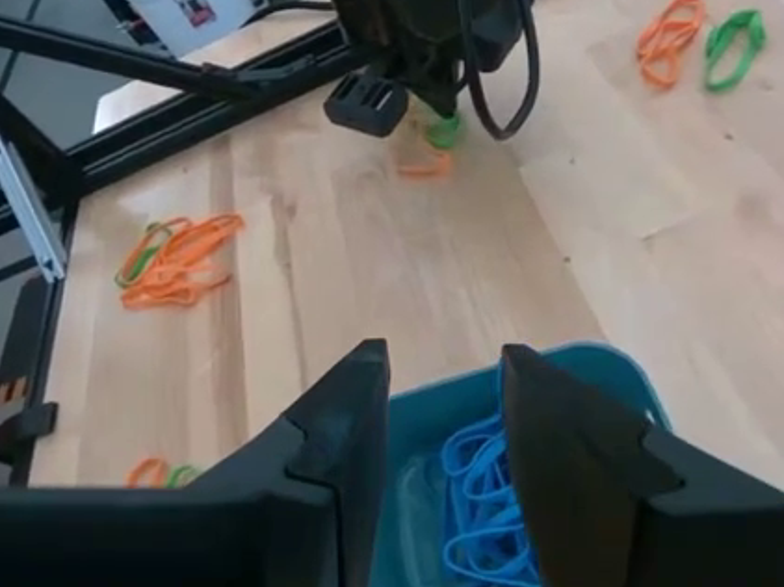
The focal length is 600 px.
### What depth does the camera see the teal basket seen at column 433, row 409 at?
About 31.5cm

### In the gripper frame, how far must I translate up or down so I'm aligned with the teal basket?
Down by 12.8cm

